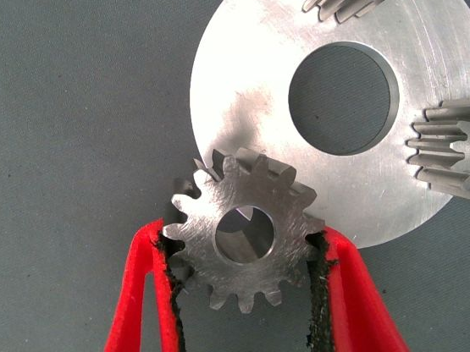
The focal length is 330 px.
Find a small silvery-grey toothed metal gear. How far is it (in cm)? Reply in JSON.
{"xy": [442, 145], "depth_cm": 12.6}
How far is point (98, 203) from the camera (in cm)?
14.9
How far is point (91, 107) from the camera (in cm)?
14.6
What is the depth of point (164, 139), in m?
0.15
